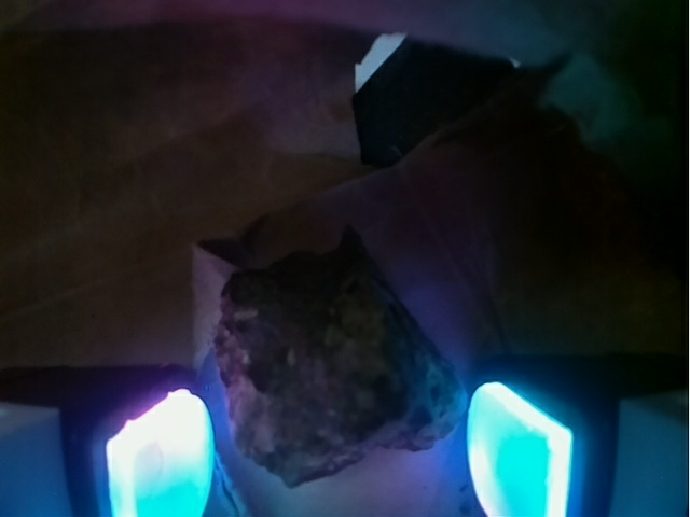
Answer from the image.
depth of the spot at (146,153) 91 millimetres from the camera.
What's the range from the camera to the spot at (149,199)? 91 millimetres or so.
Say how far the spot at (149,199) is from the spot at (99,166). Best guess: 16 millimetres.
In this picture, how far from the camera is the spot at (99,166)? Looks like 90 millimetres.
